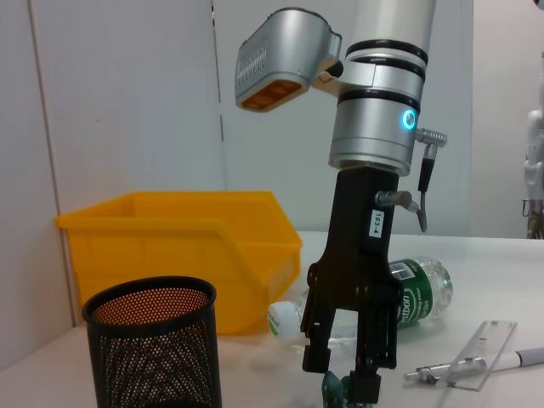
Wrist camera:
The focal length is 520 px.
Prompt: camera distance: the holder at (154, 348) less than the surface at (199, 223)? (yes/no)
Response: yes

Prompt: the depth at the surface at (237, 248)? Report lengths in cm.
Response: 46.3 cm.

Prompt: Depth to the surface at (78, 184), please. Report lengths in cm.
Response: 55.2 cm, roughly.

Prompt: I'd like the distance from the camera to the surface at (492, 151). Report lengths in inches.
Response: The surface at (492, 151) sits about 89.1 in away.

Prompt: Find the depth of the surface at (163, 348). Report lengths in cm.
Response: It's 30.4 cm away.

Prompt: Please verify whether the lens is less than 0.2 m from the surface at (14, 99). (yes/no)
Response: no

